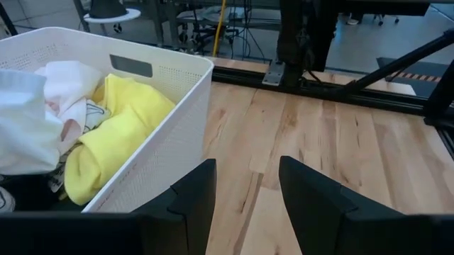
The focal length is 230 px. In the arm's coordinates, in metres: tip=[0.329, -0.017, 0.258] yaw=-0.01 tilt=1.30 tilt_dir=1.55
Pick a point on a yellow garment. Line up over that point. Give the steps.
Yellow garment: pixel (121, 127)
Going straight down, the gripper lands: below the image
Offset right in the image ≈ -0.139 m
Offset up in the image ≈ 0.151 m
Image right, in the arm's axes = (cos(yaw), sin(yaw)) = (cos(-0.01), sin(-0.01)) = (1.000, -0.010)
Image up, in the arm's axes = (-sin(yaw), cos(yaw)) = (0.010, 1.000)
Move = offset right * image right + offset up * image up = -0.139 * (1.000, -0.010) + 0.151 * (0.010, 1.000) = (-0.137, 0.152) m
Target = tip + move = (0.329, -0.017) + (-0.137, 0.152) = (0.192, 0.135) m
Distance to move = sqrt((-0.137)^2 + 0.152^2) = 0.205 m
Already lined up (within 0.02 m)? 0.205 >= 0.02, so no
